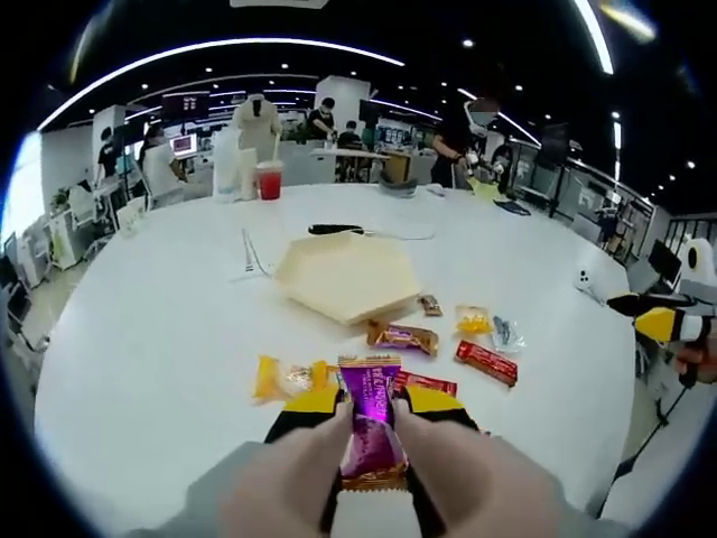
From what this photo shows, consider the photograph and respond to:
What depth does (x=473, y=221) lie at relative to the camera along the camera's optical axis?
2.467ft

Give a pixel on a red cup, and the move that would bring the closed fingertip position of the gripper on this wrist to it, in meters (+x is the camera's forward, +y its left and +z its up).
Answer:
(271, 179), offset (0.531, 0.295, 0.354)

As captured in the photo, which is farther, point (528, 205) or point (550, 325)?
point (528, 205)

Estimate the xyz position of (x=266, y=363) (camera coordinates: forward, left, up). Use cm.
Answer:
(20.6, 9.9, -8.5)

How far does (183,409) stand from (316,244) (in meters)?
0.323

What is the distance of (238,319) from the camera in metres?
0.267

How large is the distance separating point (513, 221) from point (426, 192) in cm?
43.6

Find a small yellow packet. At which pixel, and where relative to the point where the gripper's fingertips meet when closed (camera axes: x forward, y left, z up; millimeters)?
[473, 322], offset (158, -142, -9)

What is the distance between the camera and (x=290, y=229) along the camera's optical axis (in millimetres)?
510

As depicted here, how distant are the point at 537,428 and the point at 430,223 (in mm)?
583

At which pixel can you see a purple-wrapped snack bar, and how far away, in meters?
[373,420], 0.104 meters

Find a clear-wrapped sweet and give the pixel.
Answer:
[505, 333]

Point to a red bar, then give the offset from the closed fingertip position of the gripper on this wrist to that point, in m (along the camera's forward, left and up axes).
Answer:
(486, 360), offset (0.118, -0.145, -0.049)

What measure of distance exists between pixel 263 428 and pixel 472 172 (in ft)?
5.362

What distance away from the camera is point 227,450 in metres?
0.136

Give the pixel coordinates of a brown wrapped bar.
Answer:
(402,336)

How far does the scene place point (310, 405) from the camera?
0.086 metres

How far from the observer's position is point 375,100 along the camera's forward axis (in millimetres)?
4658

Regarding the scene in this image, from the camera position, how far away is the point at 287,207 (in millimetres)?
636

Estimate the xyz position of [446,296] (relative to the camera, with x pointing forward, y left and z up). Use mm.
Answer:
(363, -128, -31)

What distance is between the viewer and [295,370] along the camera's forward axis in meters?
0.203

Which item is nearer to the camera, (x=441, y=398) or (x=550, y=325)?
(x=441, y=398)

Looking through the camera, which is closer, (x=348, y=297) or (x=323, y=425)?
(x=323, y=425)
